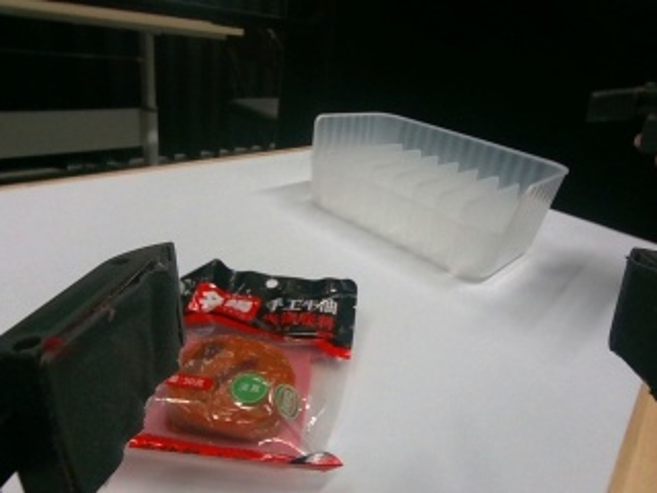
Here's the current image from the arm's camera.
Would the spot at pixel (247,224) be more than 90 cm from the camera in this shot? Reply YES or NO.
NO.
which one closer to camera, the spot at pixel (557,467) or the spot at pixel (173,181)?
The spot at pixel (557,467) is nearer the lens.
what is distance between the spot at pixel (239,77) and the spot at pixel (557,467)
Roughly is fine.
The distance is about 277 cm.
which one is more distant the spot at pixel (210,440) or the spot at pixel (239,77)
My answer is the spot at pixel (239,77).
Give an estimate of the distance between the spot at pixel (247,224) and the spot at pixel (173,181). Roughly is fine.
Somewhere around 12 cm.
